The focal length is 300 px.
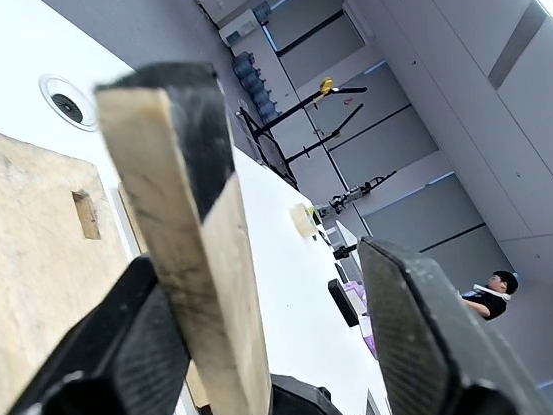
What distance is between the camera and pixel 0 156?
193mm

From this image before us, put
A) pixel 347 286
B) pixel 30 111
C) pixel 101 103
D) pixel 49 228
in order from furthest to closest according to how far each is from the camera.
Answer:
pixel 347 286 → pixel 30 111 → pixel 49 228 → pixel 101 103

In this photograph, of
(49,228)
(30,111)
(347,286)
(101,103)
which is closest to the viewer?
(101,103)

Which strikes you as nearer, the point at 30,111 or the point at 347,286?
the point at 30,111

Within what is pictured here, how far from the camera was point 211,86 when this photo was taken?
64mm

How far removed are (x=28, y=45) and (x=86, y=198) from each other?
0.18 m

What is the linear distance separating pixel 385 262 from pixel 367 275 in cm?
1.4

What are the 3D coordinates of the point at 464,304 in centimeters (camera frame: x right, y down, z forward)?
(3.8, 2.0, 5.8)

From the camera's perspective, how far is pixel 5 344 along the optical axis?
0.467ft

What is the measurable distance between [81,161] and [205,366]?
0.771 feet

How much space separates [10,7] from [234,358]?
400 millimetres

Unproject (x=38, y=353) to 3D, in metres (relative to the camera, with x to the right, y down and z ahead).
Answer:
(-0.118, 0.073, 0.152)

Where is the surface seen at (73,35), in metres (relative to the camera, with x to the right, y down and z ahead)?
(-0.232, -0.196, 0.376)

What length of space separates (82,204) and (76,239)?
3.5 cm

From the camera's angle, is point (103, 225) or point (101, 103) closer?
point (101, 103)

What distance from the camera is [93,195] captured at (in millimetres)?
242

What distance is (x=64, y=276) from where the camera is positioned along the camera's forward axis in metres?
0.19

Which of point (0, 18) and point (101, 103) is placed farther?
point (0, 18)

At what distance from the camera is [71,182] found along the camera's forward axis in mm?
230

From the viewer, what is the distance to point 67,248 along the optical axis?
19.9 centimetres

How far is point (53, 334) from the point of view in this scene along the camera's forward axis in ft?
0.54

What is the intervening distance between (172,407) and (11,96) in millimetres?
297

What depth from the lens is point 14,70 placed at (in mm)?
272
